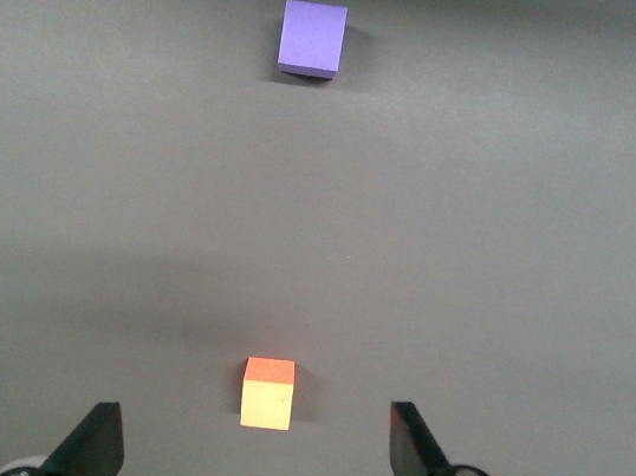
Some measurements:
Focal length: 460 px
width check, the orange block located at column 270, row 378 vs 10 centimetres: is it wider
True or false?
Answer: false
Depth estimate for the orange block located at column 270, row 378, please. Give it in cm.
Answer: It's 55.8 centimetres away.
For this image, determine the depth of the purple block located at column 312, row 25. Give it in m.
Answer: That's 0.452 metres.
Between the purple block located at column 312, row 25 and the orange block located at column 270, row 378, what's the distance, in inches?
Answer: About 15.6 inches apart.
